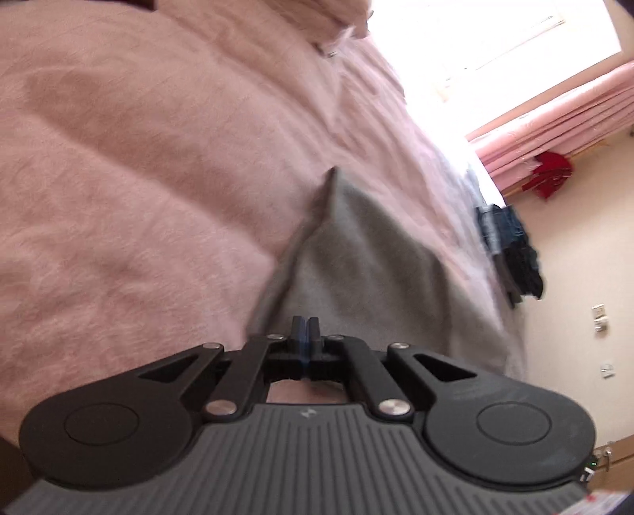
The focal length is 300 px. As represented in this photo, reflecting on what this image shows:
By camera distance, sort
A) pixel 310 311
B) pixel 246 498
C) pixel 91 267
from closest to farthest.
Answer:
pixel 246 498
pixel 91 267
pixel 310 311

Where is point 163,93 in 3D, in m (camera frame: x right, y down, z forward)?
(-0.122, -0.136, 0.204)

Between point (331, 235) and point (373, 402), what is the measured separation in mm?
195

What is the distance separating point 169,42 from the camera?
252 millimetres

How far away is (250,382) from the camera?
0.072 metres

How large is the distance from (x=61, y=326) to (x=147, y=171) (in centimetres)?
12.2

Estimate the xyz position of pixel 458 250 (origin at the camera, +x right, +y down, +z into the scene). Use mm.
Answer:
(353, -7, 627)

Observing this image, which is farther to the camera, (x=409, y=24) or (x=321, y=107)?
(x=409, y=24)

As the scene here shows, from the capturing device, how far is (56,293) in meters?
0.106

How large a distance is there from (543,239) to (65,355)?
2540 mm

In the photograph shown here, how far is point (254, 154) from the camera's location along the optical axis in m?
0.254

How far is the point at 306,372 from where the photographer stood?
0.102 metres

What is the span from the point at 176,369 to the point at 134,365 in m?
0.064

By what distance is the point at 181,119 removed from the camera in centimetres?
20.9

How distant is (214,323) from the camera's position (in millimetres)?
165

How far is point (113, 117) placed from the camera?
0.169 meters

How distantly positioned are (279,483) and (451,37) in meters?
3.052

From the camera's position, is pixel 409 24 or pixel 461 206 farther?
pixel 409 24

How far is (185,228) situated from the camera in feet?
0.601

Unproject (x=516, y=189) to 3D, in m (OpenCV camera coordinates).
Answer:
(1.694, -0.520, 1.906)

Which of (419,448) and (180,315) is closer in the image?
(419,448)

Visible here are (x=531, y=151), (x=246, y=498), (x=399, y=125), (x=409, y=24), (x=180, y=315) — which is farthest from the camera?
(x=409, y=24)

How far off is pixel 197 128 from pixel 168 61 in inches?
4.07
